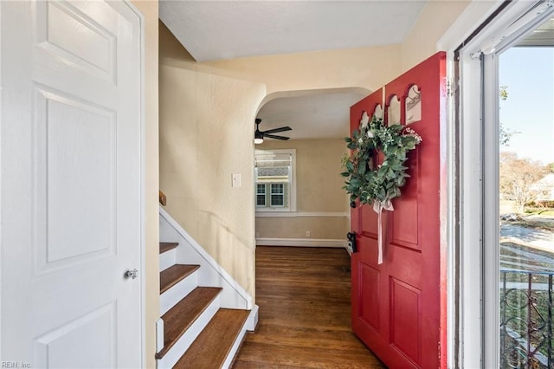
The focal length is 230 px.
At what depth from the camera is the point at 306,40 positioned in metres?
1.94

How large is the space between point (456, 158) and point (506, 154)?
201mm

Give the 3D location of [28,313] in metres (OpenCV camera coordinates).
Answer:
(-0.77, 0.40, 0.73)

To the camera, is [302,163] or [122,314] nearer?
[122,314]

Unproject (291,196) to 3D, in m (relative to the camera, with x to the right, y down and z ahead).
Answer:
(0.35, 0.28, 5.68)

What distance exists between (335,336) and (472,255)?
1395 millimetres

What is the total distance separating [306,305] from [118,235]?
7.41 ft

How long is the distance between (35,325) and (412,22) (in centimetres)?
257

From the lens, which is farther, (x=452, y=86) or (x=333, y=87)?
(x=333, y=87)

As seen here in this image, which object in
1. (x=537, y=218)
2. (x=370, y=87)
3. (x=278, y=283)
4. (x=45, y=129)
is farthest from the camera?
(x=278, y=283)

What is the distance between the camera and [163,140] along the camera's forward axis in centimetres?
232

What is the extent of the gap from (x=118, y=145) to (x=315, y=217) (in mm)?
4899

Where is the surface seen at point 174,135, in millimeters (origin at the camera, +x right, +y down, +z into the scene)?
(-1011, -482, 2312)

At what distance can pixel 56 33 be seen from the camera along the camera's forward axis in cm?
82

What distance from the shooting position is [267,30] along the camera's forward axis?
1821 millimetres

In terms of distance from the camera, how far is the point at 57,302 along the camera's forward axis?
808 millimetres

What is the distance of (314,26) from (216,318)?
8.23 ft

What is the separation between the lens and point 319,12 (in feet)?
5.36

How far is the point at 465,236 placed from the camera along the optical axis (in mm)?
1261

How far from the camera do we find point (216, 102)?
2.24 meters

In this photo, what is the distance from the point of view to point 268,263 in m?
4.29

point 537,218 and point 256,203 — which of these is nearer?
point 537,218

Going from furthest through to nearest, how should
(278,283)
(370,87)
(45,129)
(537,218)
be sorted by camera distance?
(278,283) > (370,87) > (537,218) > (45,129)
